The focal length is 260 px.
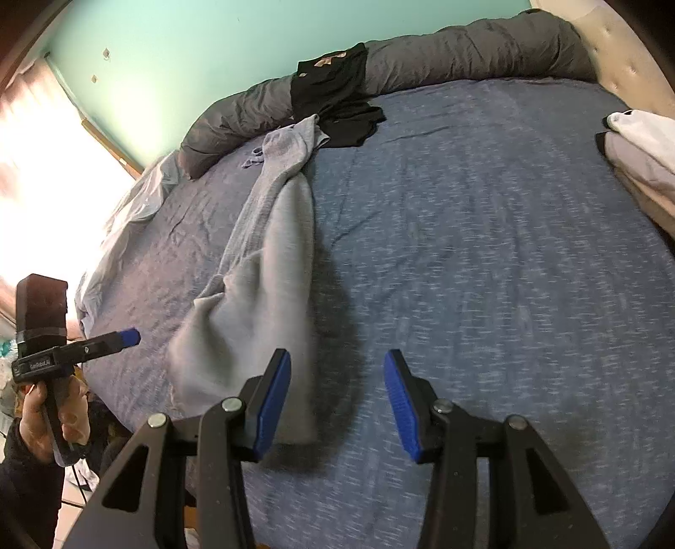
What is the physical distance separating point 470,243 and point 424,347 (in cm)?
14.4

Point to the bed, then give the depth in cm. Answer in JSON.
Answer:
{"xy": [485, 254], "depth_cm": 27.2}

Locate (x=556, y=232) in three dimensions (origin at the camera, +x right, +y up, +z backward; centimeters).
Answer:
(27.5, 7.1, -23.3)

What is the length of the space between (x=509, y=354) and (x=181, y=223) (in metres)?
0.949

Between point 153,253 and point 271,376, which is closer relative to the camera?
point 271,376

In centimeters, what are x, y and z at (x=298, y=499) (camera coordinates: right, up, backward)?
(-4.1, -22.1, -20.5)

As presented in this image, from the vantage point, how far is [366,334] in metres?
0.293

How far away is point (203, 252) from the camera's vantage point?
1.833 feet

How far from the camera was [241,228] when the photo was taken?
50.2 centimetres

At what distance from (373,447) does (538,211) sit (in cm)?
35.0

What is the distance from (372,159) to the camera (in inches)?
18.67

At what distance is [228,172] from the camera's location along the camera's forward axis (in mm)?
821

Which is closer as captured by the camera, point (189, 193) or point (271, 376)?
point (271, 376)

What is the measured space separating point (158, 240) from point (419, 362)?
971 mm

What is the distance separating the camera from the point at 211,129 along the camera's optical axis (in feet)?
2.734

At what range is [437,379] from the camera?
0.227m

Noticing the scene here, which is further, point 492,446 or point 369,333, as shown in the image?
point 369,333

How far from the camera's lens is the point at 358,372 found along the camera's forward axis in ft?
0.883
